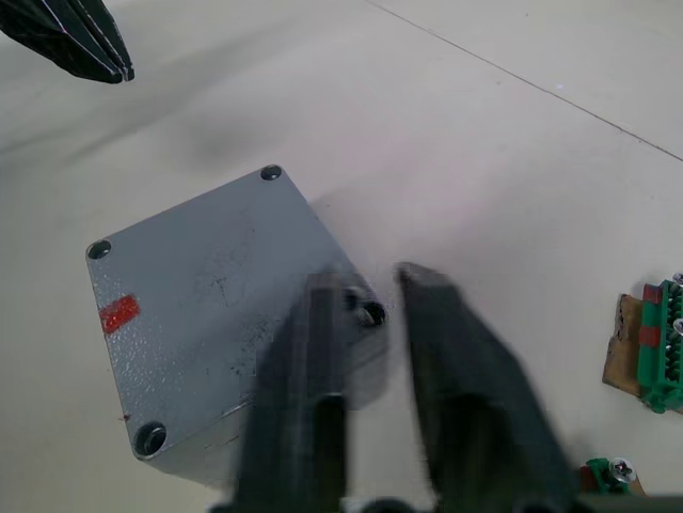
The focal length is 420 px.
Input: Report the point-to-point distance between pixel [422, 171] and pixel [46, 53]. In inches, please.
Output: 6.4in
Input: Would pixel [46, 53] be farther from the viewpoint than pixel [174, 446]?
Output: yes
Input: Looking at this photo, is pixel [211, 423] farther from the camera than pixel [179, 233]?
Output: no
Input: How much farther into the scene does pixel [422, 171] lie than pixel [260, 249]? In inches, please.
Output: 3.3in
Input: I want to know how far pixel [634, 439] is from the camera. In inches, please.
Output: 5.2in
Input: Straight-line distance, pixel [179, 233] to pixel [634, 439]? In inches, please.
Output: 6.4in
